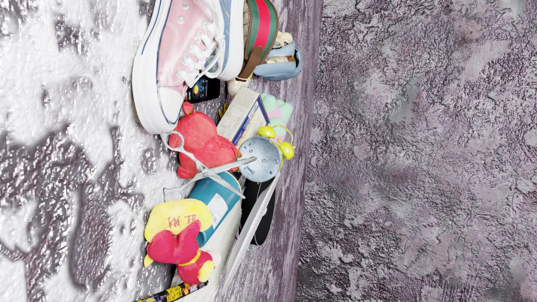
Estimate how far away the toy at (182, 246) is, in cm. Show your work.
Edge pixels: (189, 198), (189, 284)
Physical size ≈ 11.5 cm
Size in pixels = 284 - 198 = 86 px
Focal length ≈ 380 px
Depth = focal length · physical size / size in pixels = 380 · 11.5 / 86 = 50.8 cm
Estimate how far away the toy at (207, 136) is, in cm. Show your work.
Edge pixels: (184, 101), (210, 167)
Physical size ≈ 10.3 cm
Size in pixels = √((210 - 184)² + (167 - 101)²) = 71 px
Depth = focal length · physical size / size in pixels = 380 · 10.3 / 71 = 55.1 cm
